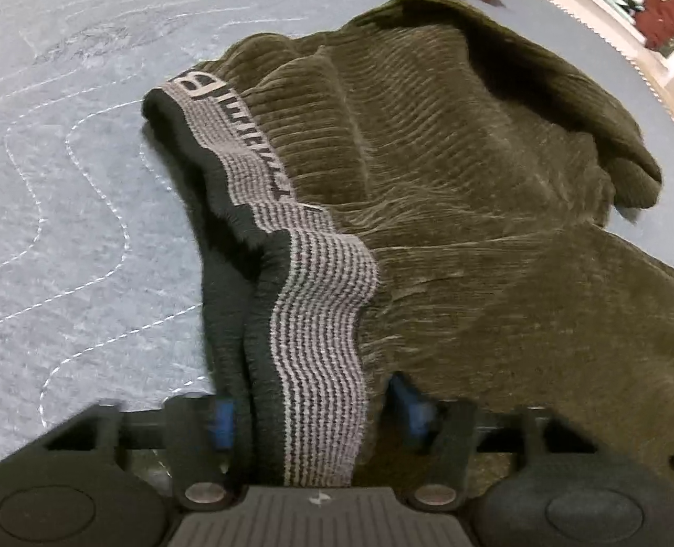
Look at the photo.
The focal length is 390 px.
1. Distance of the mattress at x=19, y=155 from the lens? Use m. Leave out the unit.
0.173
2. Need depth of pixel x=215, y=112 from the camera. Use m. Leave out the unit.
0.180
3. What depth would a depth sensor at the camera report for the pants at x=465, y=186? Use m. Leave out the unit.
0.226
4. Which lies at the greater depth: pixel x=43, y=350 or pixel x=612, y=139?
pixel x=612, y=139
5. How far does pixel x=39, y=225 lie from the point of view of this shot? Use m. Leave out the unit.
0.161
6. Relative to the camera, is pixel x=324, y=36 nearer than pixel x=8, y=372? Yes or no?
No.
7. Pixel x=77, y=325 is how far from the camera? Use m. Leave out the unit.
0.147
